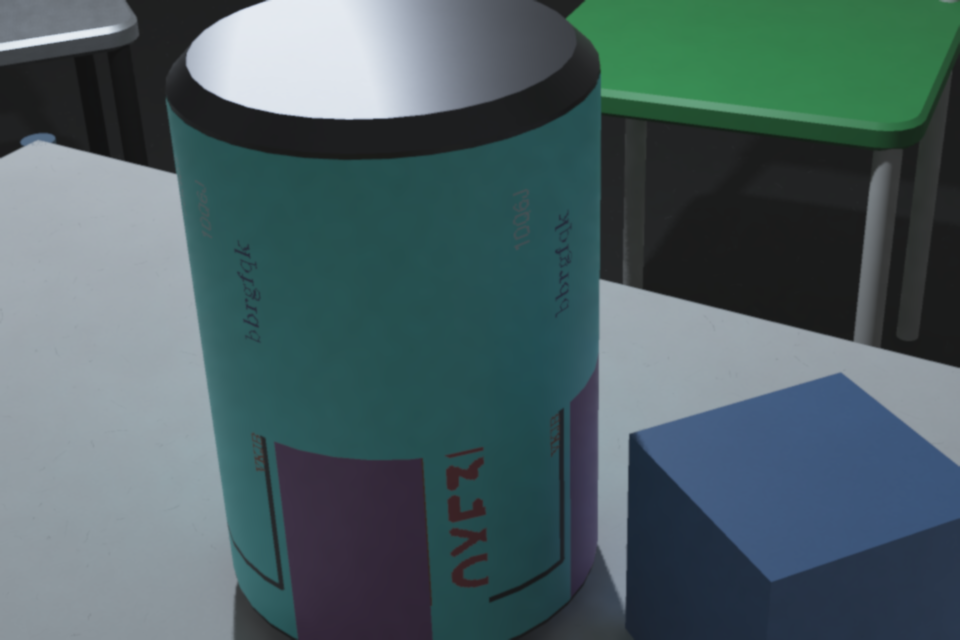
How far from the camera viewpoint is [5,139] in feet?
8.887

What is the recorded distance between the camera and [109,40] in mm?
1816

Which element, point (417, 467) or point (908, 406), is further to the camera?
point (908, 406)

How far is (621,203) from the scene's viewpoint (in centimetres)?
240.6

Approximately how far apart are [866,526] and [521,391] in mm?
61

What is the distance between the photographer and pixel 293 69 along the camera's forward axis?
0.251 m

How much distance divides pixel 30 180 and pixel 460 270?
279mm

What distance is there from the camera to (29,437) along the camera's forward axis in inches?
14.09

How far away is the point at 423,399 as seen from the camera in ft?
0.832

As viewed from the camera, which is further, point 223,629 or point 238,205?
point 223,629

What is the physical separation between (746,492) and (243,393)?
8.7 cm

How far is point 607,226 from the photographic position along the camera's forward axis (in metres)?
2.338

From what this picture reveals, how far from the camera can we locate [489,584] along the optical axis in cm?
27.7

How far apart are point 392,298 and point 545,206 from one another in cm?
2.9

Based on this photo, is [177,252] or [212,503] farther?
[177,252]

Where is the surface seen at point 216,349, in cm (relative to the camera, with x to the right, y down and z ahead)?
(-4.6, 0.5, 26.7)

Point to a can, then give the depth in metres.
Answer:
[398, 308], 0.244 metres

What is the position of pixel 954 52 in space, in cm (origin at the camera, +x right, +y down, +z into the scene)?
(51.4, -29.0, 166.7)
